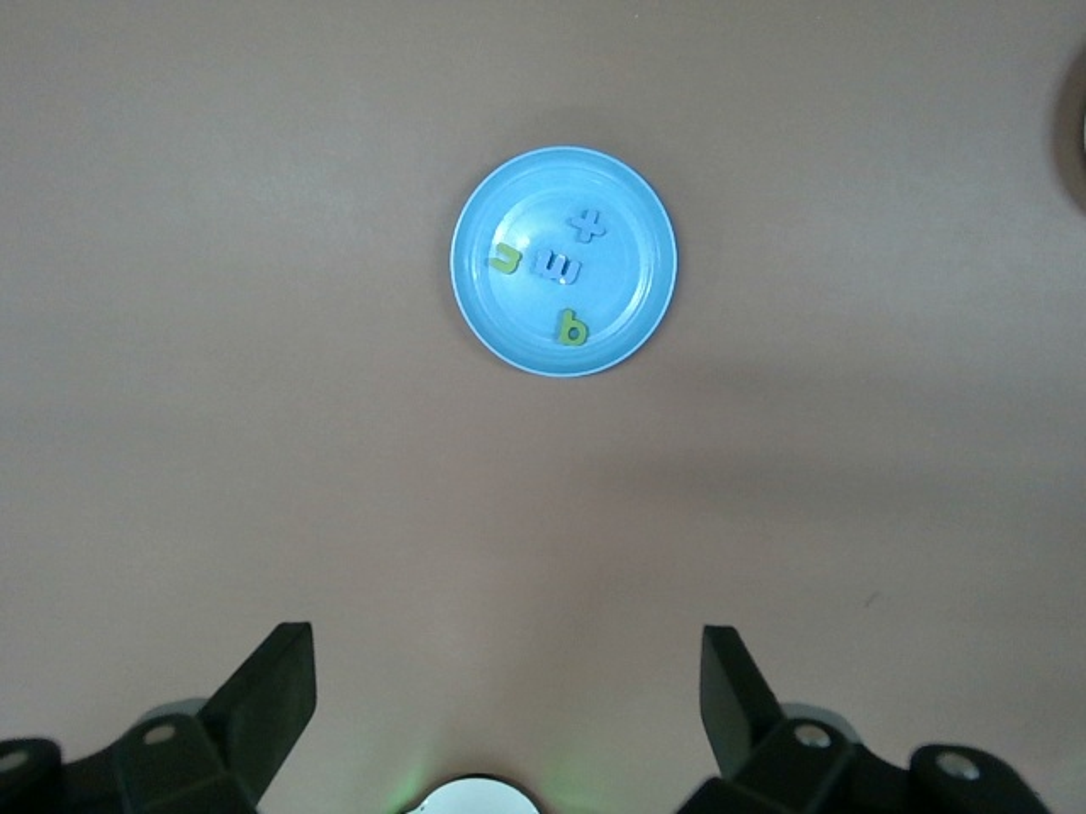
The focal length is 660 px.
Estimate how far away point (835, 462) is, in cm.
64.3
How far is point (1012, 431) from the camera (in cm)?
63.6
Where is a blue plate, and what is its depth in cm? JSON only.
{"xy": [564, 262], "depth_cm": 59.9}
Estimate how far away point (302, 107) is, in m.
0.58
